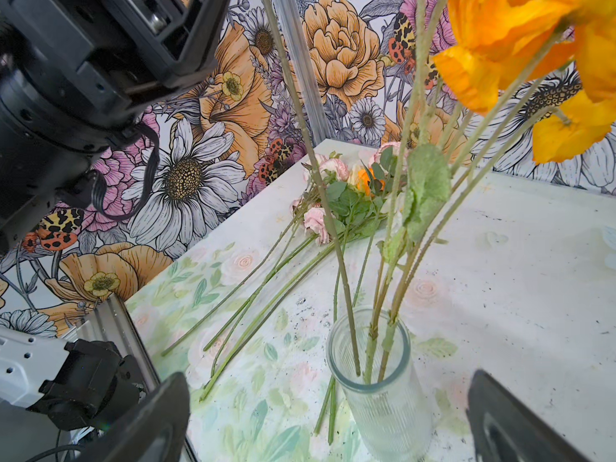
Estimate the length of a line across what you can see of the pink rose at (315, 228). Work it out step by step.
Real size ~ 7.3 cm
Edges: (311, 207), (319, 243)
Size in the image = sqrt((319 - 311)**2 + (243 - 207)**2) = 37 px
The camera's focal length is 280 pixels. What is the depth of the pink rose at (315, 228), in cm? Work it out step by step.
Depth = focal length * real size / size in the image = 280 * 7.3 / 37 = 55.2 cm
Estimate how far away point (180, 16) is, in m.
0.14
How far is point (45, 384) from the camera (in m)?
0.33
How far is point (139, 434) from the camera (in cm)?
6.9
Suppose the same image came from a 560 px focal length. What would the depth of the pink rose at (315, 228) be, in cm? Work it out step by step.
Depth = focal length * real size / size in the image = 560 * 7.3 / 37 = 110.5 cm
